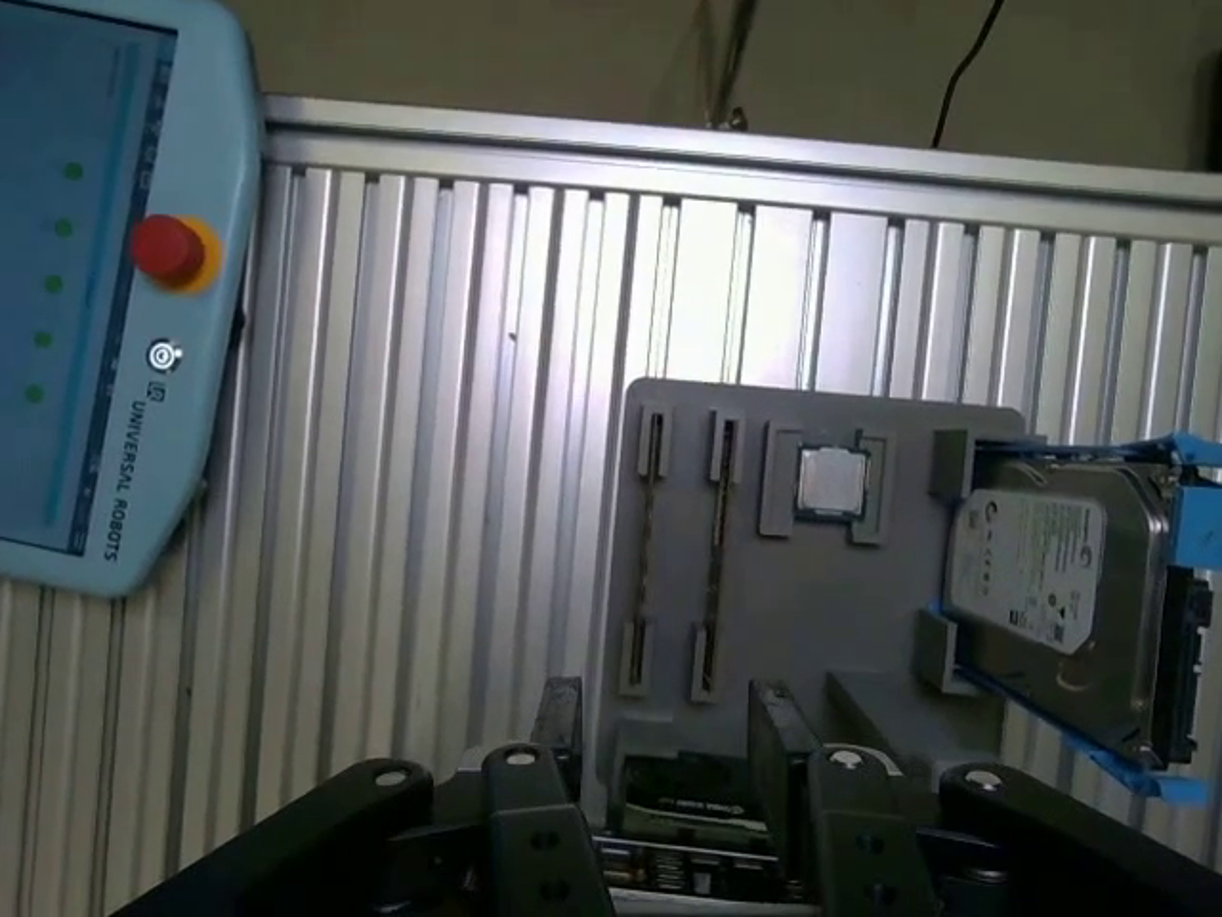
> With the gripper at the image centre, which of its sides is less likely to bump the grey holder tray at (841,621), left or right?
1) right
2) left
2
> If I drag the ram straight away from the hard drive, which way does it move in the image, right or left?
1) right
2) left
2
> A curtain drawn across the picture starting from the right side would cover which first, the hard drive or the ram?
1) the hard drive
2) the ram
1
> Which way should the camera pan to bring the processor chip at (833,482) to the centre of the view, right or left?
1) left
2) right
2
